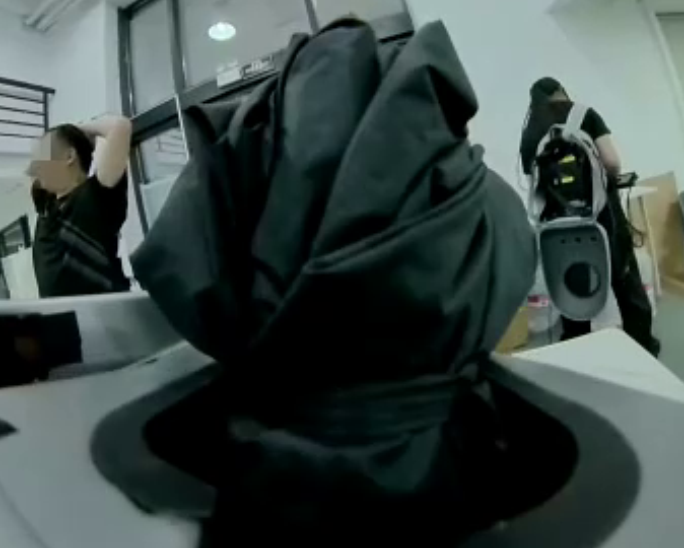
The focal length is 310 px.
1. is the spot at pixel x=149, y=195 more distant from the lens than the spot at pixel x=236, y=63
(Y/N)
Y.
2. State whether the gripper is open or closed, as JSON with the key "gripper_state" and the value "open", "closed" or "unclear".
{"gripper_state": "unclear"}
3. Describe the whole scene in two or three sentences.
A large bunch of folded black fabric fills the middle of the view, with pale grey surfaces around its base. Behind it is a white-walled room with dark-framed glass, where a person on the left has an arm raised to their head. Another person on the right stands turned away, wearing a pack-like device on their back.
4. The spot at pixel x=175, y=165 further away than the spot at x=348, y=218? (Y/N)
Y.
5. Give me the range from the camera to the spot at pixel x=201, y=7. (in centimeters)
~260 cm.
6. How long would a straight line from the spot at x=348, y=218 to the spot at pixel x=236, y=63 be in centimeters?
~356 cm.
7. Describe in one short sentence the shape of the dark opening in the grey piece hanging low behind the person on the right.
The opening is roughly round.
